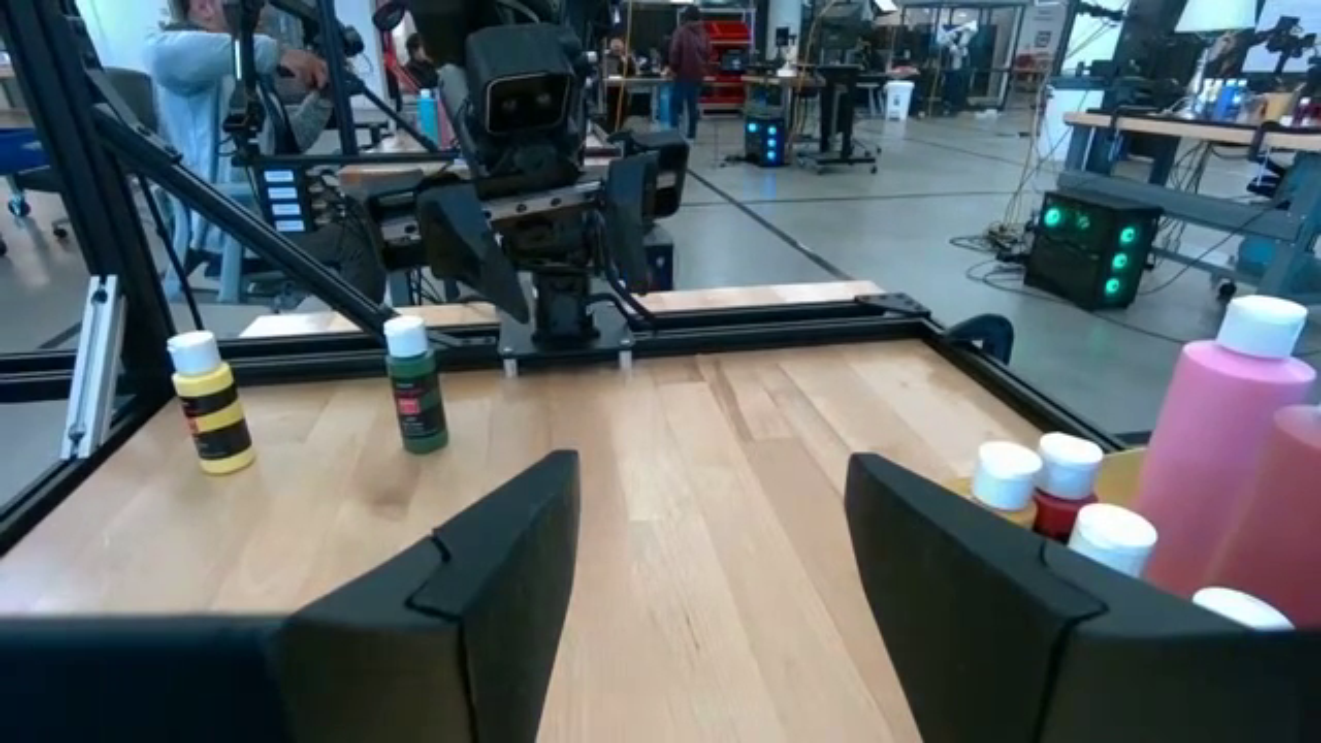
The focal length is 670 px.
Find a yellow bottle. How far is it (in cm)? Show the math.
Position in the image: (203, 378)
Endpoints: (187, 332), (233, 471)
Span in pixels = √((233 − 187)² + (471 − 332)²) = 146 px
Actual span ≈ 10.3 cm
Distance = focal length × actual span ÷ span in pixels = 670 × 10.3 ÷ 146 = 47.3 cm
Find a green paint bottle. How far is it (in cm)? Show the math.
Position in the image: (409, 362)
Endpoints: (404, 319), (426, 453)
Span in pixels = √((426 − 404)² + (453 − 319)²) = 136 px
Actual span ≈ 10.3 cm
Distance = focal length × actual span ÷ span in pixels = 670 × 10.3 ÷ 136 = 50.7 cm
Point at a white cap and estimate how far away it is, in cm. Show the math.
Position in the image: (1264, 320)
Endpoints: (1253, 356), (1270, 297)
Span in pixels = √((1270 − 1253)² + (356 − 297)²) = 61 px
Actual span ≈ 2.9 cm
Distance = focal length × actual span ÷ span in pixels = 670 × 2.9 ÷ 61 = 31.9 cm
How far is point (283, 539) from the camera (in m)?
0.413
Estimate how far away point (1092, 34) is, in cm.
349.4
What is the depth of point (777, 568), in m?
0.389
